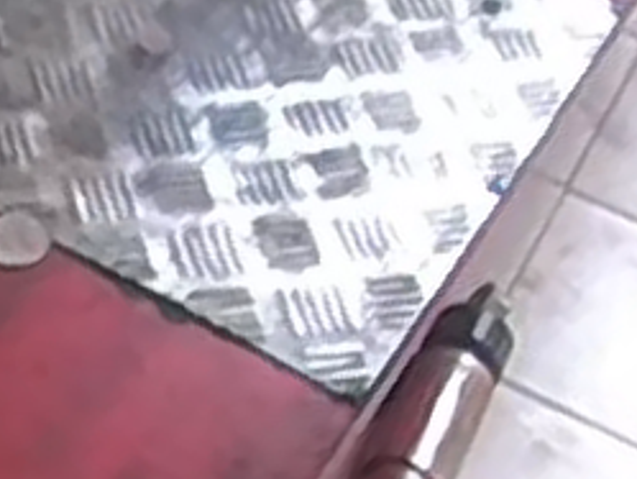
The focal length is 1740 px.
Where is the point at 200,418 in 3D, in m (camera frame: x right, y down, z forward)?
(-0.061, 0.093, 0.903)

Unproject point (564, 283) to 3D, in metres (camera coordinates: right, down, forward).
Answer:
(0.170, 0.030, 1.243)

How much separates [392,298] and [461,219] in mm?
76

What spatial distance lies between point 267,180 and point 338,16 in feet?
0.50

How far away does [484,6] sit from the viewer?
1.13 meters

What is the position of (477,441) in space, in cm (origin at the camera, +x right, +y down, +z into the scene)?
(10.1, 13.1, 114.3)

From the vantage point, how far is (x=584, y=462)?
113.9 cm

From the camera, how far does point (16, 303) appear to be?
921 mm

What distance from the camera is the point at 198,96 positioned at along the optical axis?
1.05m

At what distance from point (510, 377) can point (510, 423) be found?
3.7 centimetres

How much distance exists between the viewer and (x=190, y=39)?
107.7cm

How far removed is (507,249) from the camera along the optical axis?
125.1cm

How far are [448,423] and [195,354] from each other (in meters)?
0.22

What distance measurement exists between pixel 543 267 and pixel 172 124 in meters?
0.34

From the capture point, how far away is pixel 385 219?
1013 millimetres

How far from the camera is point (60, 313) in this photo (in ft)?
3.02

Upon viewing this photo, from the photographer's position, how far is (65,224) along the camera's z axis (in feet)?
3.17
